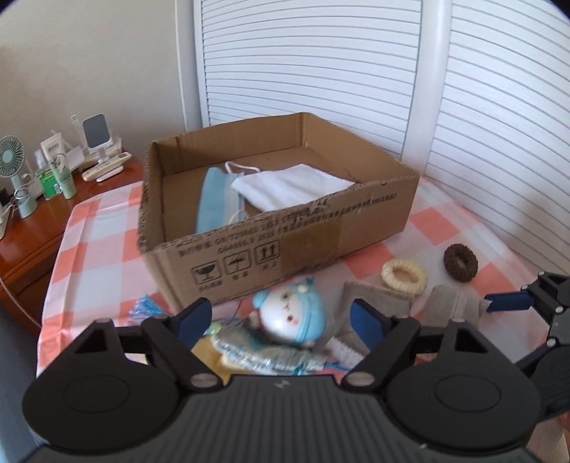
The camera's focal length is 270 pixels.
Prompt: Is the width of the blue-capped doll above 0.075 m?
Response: no

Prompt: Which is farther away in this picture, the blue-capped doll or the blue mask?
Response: blue mask

